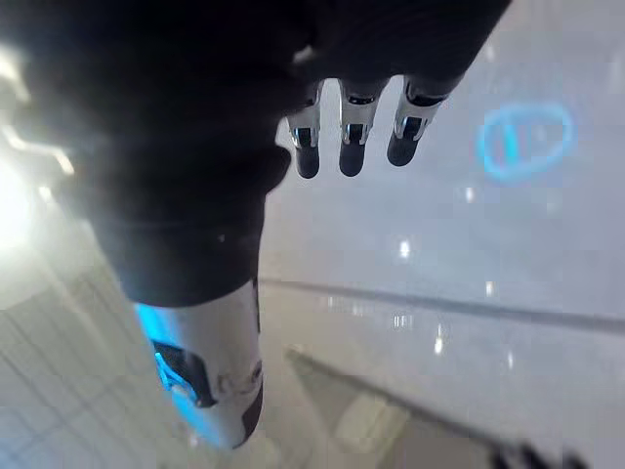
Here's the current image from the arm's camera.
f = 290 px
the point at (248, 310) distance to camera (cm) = 6.5
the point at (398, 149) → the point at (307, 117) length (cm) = 5.3
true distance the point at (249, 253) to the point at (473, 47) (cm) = 7.1
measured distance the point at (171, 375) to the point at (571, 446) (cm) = 29.7
